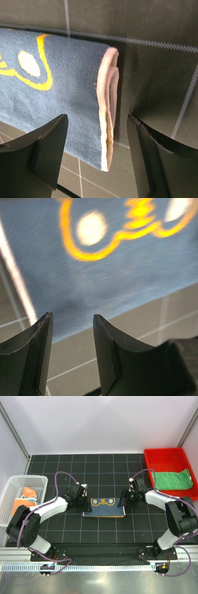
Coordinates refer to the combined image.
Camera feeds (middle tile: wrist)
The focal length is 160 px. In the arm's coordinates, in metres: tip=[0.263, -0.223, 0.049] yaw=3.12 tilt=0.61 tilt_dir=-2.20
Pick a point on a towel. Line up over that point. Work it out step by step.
Towel: at (109, 267)
Where the gripper would land: (66, 309)
Error right in the image ≈ 0.048 m
Error up in the image ≈ 0.039 m
Image right, in the arm's axes = (cos(yaw), sin(yaw)) = (cos(3.12), sin(3.12)) = (-1.000, 0.022)
Image up, in the arm's axes = (-sin(yaw), cos(yaw)) = (-0.022, -1.000)
Move = error right × image right + error up × image up = 0.048 × (-1.000, 0.022) + 0.039 × (-0.022, -1.000) = (-0.049, -0.038) m
New position = tip + move = (0.263, -0.223) + (-0.049, -0.038) = (0.214, -0.261) m
Length of the move = √((-0.049)² + (-0.038)²) = 0.062 m
Lined up before moving (within 0.02 m)? 0.062 ≥ 0.02, so no
